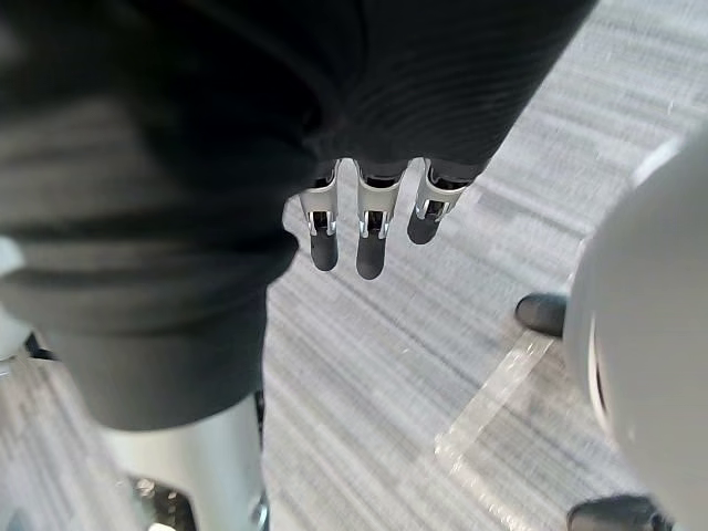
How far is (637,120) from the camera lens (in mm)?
473

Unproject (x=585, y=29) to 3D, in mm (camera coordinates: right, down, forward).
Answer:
(376, -392, 519)

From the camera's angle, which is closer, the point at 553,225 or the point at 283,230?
the point at 283,230

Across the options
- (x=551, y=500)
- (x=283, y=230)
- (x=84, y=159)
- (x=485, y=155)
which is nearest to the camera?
(x=84, y=159)

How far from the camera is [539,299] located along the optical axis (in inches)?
19.29

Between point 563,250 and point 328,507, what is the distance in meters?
0.59

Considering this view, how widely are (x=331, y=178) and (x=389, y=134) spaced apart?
0.04 metres

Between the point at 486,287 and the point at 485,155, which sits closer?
the point at 485,155

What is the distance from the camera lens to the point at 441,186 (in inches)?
4.98

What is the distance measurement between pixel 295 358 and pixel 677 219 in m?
0.62

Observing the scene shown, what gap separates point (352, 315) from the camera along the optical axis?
2.101 ft

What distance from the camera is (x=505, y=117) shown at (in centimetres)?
7.3

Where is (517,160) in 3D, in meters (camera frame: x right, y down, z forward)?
(0.276, -0.190, 0.539)

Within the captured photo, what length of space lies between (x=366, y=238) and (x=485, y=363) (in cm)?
44.1

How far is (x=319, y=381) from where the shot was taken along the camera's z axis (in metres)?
0.66

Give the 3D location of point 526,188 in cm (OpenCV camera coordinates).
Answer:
(28.4, -14.3, 52.9)

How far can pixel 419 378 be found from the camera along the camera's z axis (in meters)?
0.57

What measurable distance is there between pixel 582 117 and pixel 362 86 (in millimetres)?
609

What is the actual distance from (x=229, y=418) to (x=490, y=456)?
0.56 metres

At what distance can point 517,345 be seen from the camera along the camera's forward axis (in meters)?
0.51

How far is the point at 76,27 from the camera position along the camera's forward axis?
0.104 ft

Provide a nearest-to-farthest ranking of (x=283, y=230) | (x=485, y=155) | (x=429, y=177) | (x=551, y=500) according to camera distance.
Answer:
(x=283, y=230) < (x=485, y=155) < (x=429, y=177) < (x=551, y=500)

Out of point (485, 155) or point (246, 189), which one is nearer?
point (246, 189)
